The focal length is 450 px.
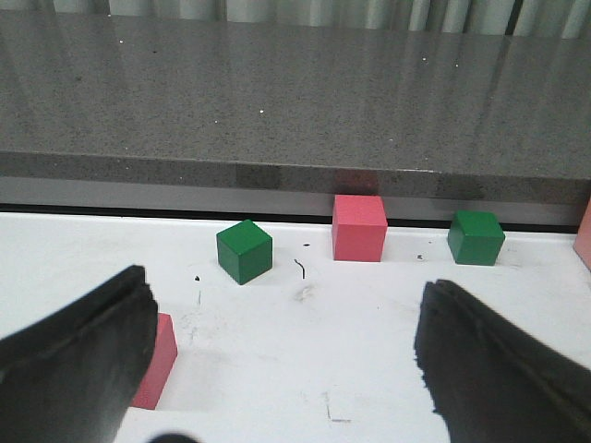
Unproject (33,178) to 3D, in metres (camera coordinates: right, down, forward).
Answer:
(-0.342, -0.029, 0.595)

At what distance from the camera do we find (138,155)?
574mm

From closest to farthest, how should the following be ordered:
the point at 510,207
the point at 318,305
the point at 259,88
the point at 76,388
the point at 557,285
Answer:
1. the point at 76,388
2. the point at 318,305
3. the point at 557,285
4. the point at 510,207
5. the point at 259,88

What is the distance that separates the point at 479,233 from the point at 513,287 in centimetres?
7.5

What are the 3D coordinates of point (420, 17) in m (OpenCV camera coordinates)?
(0.292, -0.432, 1.071)

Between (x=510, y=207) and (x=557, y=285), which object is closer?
(x=557, y=285)

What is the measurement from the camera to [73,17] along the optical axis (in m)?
1.054

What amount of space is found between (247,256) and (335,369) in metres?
0.153

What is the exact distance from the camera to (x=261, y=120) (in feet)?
2.182

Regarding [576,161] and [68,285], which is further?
[576,161]

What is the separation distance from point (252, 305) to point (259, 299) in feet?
0.042

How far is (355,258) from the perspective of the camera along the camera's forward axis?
56.2 centimetres

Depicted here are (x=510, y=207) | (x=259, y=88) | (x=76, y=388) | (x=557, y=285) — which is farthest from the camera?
(x=259, y=88)

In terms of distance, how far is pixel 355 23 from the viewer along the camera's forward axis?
1.089 meters

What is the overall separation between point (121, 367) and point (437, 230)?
57.3 cm

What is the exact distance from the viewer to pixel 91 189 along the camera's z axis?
60.5cm

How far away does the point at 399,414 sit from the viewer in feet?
1.343

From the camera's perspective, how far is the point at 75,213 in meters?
0.624

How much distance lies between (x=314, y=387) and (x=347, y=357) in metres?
0.047

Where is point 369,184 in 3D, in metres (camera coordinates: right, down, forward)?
(0.094, -0.022, 0.581)

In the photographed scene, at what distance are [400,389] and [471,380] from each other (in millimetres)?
372

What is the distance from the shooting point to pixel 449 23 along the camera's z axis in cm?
108.1

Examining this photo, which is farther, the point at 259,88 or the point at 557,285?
the point at 259,88
